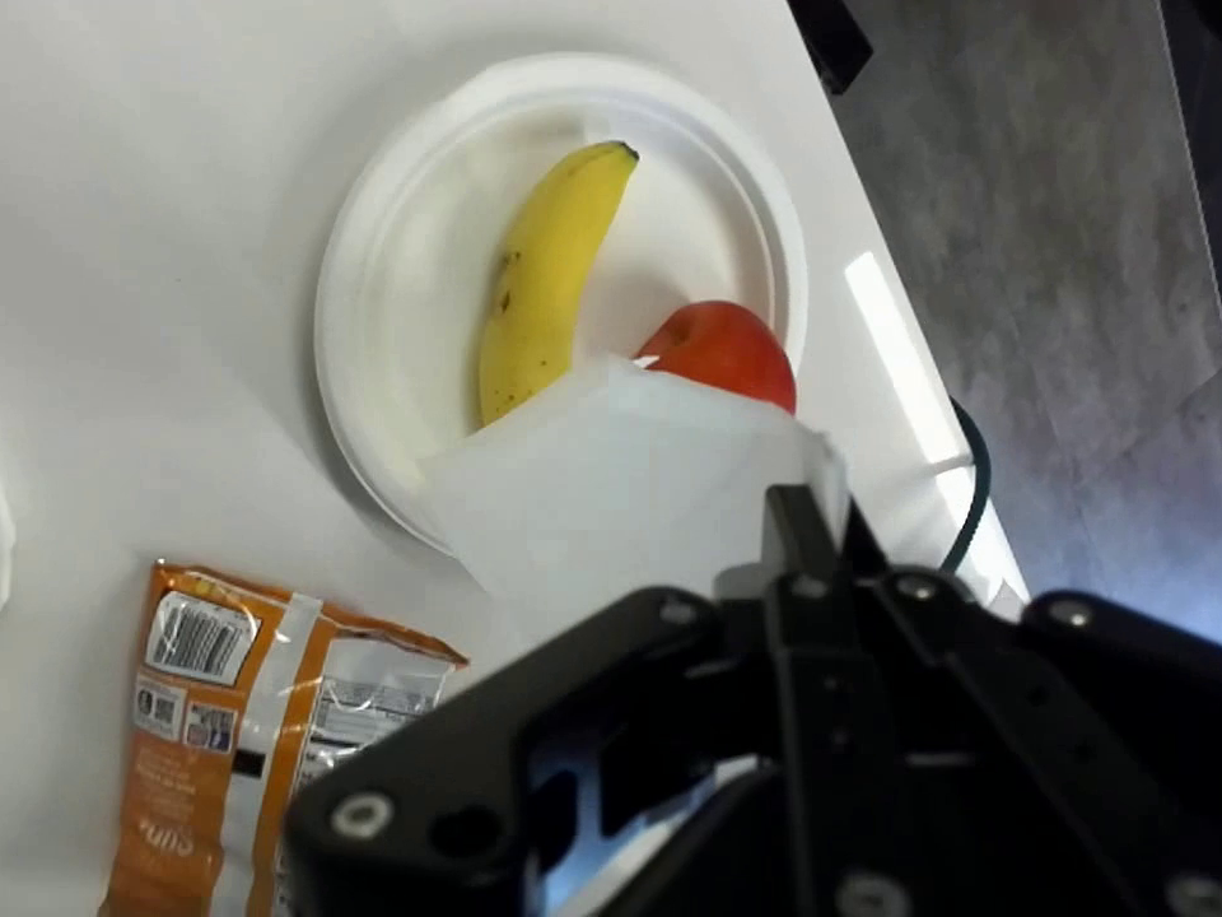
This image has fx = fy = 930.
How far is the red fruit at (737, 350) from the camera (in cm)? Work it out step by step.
Actual size ≈ 5.9 cm
Edge pixels: (660, 326), (788, 366)
Size in the image = √((788 − 660)² + (366 − 326)²) = 134 px
Distance from the camera = focal length × actual size ÷ size in the image = 930 × 5.9 ÷ 134 = 40.9 cm
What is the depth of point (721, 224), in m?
0.429
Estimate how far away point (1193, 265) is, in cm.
180.7
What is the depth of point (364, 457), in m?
0.383
